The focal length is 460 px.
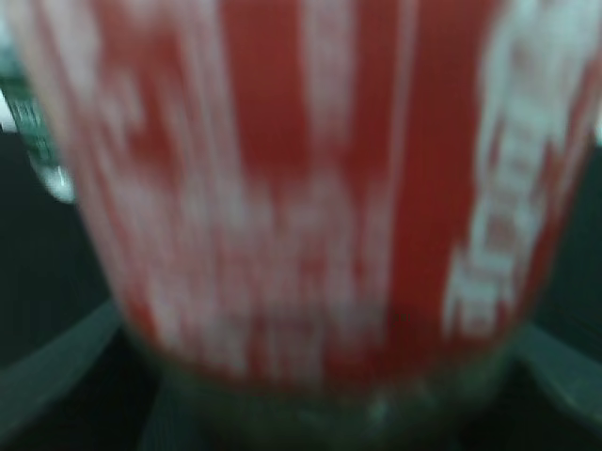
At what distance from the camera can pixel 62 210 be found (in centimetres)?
31.5

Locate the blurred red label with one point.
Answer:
[302,189]

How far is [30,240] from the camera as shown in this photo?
294 mm

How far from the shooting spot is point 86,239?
29.2 centimetres

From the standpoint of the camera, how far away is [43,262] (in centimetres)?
27.9

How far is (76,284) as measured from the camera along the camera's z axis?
0.867 feet

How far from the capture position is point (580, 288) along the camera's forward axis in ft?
0.79

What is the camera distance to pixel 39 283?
26.7cm

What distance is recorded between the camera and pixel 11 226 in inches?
11.97
